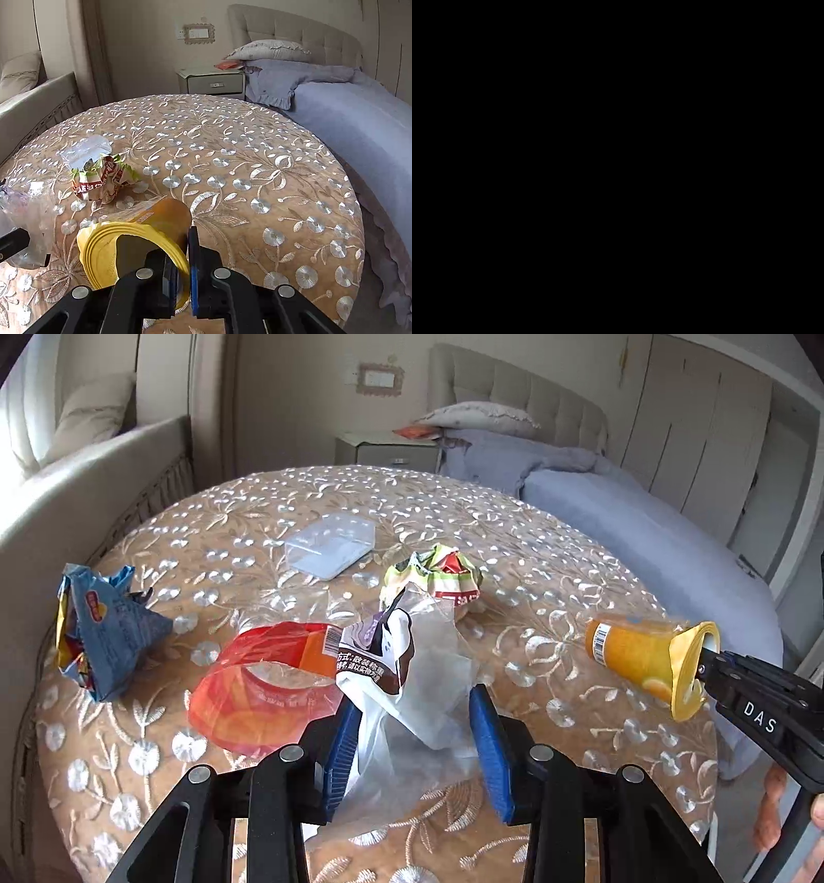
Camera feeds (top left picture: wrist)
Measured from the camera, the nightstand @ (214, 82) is 58.1 in away.
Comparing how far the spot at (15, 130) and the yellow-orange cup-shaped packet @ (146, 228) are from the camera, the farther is the spot at (15, 130).
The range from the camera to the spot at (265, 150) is 13.4 in.
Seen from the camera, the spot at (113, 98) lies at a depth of 58.0 in.
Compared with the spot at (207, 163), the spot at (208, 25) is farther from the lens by 46.6 in.
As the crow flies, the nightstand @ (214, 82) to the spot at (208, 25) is 23.7 in.
